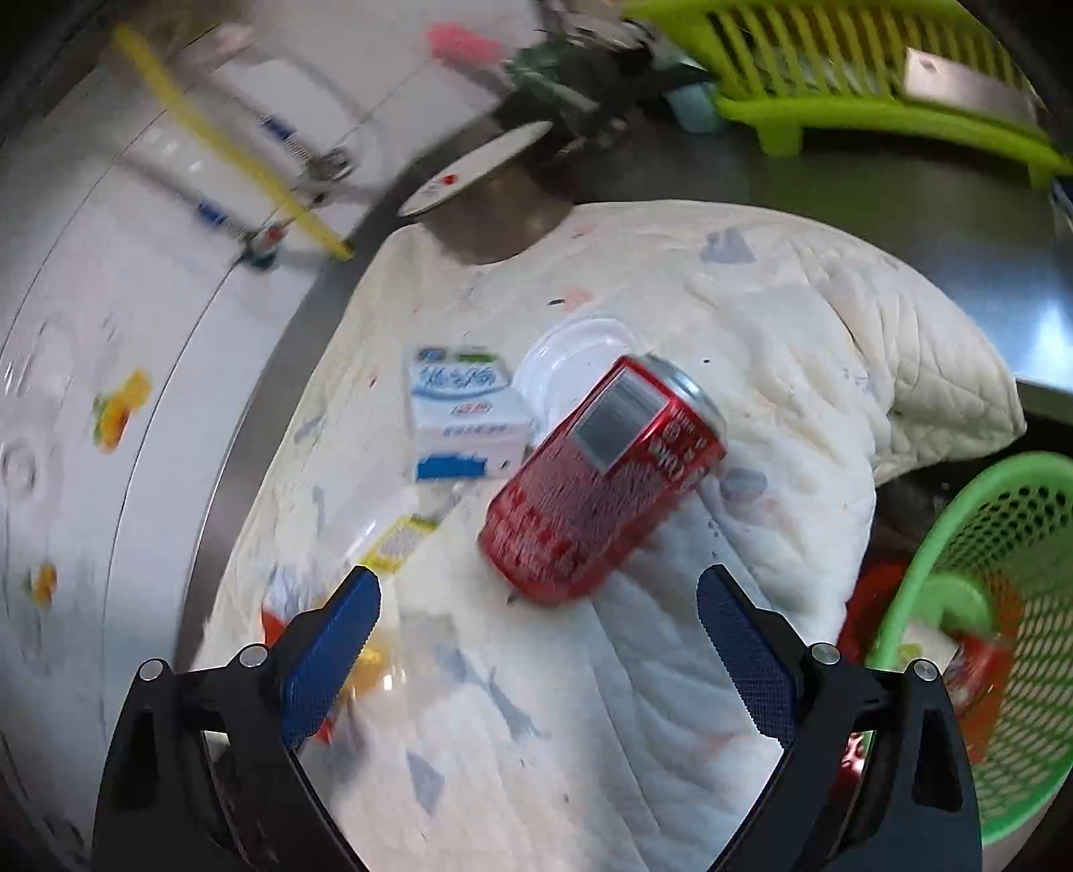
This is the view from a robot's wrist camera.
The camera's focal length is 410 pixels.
- Grasp planning: width of the cola can at (638, 443)? Answer in m.
- 0.06 meters
- Find the distance between the milk carton at (471, 422) and the camera. Answer in m.
- 0.22 meters
- real length of the cola can at (638, 443)? Answer in m.
- 0.11 meters
- The milk carton at (471, 422) — how wide is it in reality? Answer in m.
- 0.07 meters
